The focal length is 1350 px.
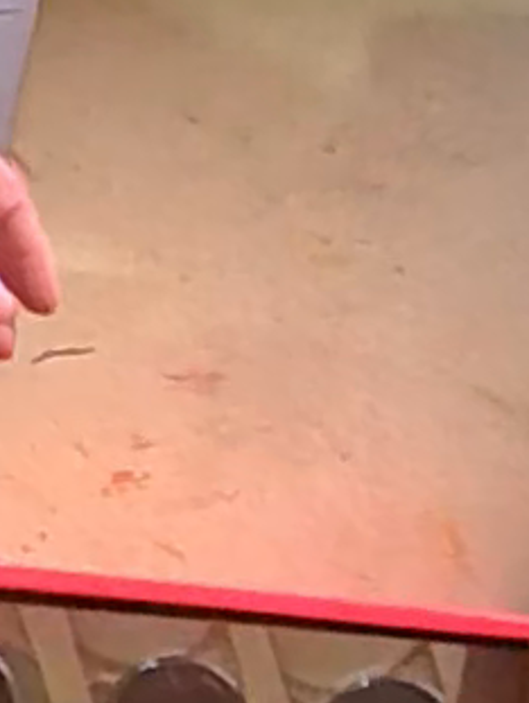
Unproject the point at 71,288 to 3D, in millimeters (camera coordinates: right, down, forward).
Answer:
(-90, -30, 646)

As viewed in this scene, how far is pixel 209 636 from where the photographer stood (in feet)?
1.814

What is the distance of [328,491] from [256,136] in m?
0.176

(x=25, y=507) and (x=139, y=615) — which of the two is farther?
(x=25, y=507)

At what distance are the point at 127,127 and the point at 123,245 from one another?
6.0 cm

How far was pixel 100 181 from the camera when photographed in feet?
2.163

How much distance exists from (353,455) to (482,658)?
12.0cm

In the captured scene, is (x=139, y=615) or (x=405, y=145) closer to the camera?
(x=139, y=615)

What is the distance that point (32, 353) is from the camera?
643mm

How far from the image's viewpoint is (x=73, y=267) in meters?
0.647

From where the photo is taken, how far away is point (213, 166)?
65.7 cm

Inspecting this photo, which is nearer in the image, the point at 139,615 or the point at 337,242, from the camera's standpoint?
the point at 139,615

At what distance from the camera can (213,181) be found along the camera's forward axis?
2.150 ft

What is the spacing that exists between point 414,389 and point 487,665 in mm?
144

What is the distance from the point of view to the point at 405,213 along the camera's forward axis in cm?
64.2

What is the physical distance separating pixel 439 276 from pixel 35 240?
0.699 ft

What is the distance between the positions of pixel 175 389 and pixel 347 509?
0.322ft

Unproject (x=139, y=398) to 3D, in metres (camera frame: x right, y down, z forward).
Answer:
(-0.058, 0.022, 0.639)

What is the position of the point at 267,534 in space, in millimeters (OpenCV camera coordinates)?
(2, 84, 625)

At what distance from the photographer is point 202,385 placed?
0.636m

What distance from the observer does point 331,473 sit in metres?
0.619
